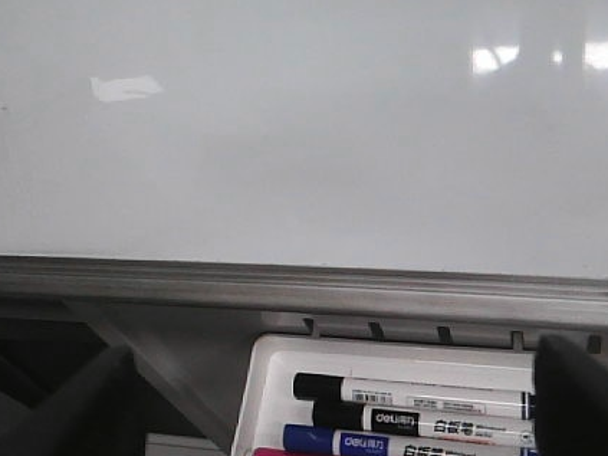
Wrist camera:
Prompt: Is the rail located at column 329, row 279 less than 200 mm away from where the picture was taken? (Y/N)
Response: N

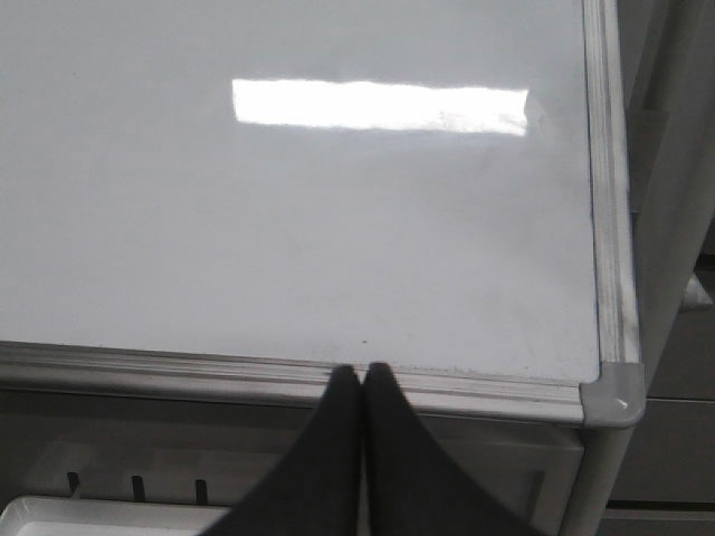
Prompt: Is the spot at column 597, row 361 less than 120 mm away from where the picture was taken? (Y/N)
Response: N

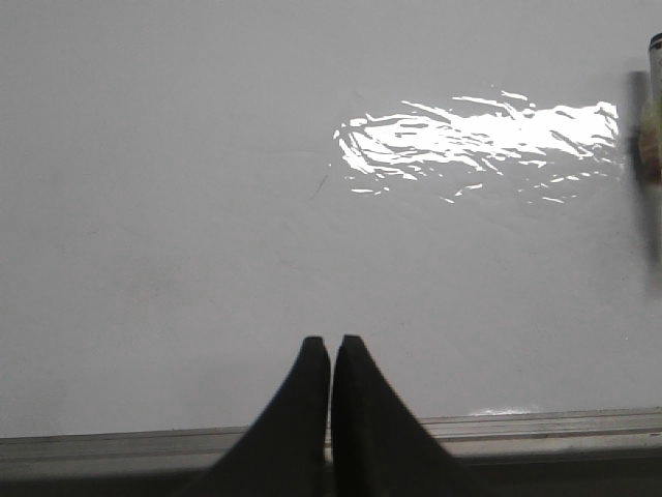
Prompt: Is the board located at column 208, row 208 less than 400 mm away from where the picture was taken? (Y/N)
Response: Y

